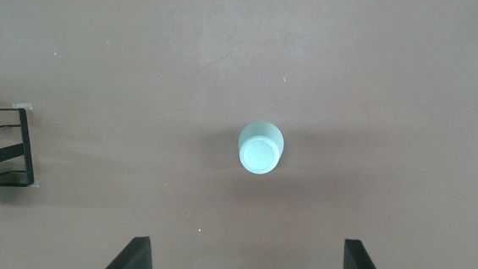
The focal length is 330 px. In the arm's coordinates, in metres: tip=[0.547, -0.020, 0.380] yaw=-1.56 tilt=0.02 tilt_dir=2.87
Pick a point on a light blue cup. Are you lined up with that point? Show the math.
Light blue cup: at (260, 139)
Where the gripper would land: (264, 143)
Gap right in the image ~ -0.006 m
Gap up in the image ~ 0.006 m
Image right, in the arm's axes = (cos(yaw), sin(yaw)) = (cos(-1.56), sin(-1.56)) = (0.011, -1.000)
Image up, in the arm's axes = (-sin(yaw), cos(yaw)) = (1.000, 0.011)
Move = gap right * image right + gap up * image up = -0.006 * (0.011, -1.000) + 0.006 * (1.000, 0.011) = (0.006, 0.006) m
New position = tip + move = (0.547, -0.020) + (0.006, 0.006) = (0.553, -0.014) m
Distance to move = sqrt(0.006**2 + 0.006**2) = 0.008 m
Lined up (within 0.02 m)? 0.008 < 0.02, so yes
